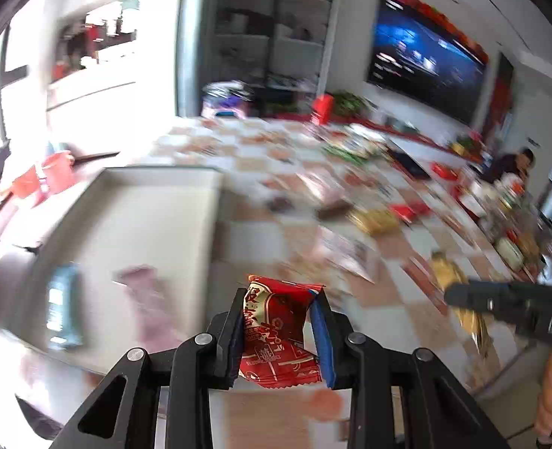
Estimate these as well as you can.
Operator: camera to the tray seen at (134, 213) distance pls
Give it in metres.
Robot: about 0.262 m
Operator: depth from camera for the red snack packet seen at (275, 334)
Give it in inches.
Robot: about 3.5 in
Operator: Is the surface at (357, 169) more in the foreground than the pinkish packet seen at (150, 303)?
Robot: no
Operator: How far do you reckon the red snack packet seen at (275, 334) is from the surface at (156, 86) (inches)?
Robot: about 65.3 in
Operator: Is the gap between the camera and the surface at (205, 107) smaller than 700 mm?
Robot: no
